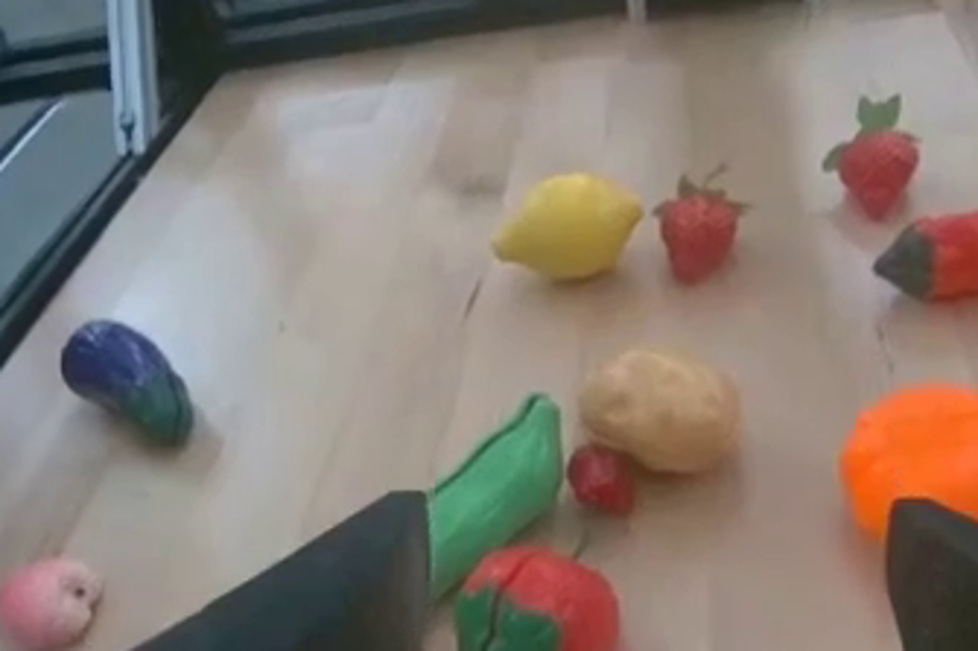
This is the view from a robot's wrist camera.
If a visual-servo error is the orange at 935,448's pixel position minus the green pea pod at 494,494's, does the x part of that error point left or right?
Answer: Right
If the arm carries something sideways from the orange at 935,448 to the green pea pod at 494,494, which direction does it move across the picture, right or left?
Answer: Left
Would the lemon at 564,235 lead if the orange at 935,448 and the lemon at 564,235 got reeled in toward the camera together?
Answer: No
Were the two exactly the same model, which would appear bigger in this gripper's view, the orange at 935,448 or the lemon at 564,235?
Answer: The orange
